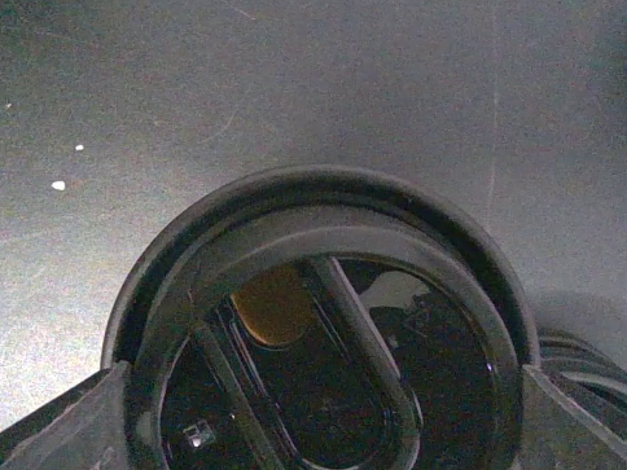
Work out how far the surface at (220, 368) is from the camera's viewpoint. (in centimeters) Just the number. -> 9
Work out how far the surface at (336, 356) is from the camera's viewpoint. (in centimeters) Just the number. -> 10
Work out how far the surface at (297, 231) is from the camera's viewpoint. (in centimeters) Just the number. -> 9
Work out how far the surface at (574, 31) is from the camera's viewpoint. (in centimeters) Just the number. -> 20
Work out how far the surface at (11, 184) is from the camera's viewpoint. (in centimeters) Just the number. -> 20
Work out how far the surface at (251, 154) is from the camera's viewpoint. (in centimeters) Just the number. -> 20
